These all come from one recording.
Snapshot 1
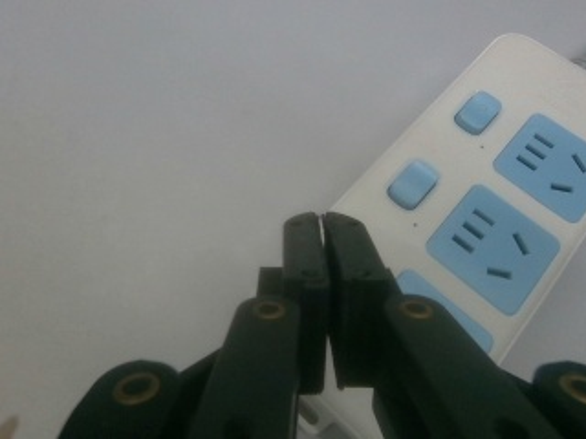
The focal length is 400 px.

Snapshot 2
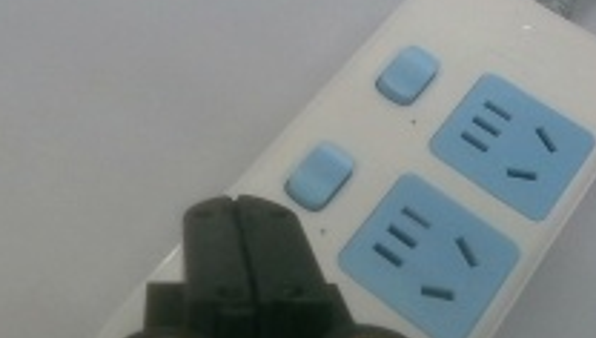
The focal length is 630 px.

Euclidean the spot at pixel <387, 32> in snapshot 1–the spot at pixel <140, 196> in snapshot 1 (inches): 6
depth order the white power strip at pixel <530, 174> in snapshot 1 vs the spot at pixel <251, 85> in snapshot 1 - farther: spot at pixel <251, 85> in snapshot 1
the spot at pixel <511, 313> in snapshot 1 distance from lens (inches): 5
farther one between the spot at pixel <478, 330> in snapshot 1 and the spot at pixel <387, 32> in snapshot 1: spot at pixel <387, 32> in snapshot 1
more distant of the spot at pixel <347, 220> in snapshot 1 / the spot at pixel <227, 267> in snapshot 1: spot at pixel <227, 267> in snapshot 1
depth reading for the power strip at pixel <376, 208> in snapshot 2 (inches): 6
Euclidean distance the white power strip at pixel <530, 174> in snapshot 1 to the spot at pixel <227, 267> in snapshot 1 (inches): 5
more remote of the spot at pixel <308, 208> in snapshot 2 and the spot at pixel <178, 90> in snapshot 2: spot at pixel <178, 90> in snapshot 2
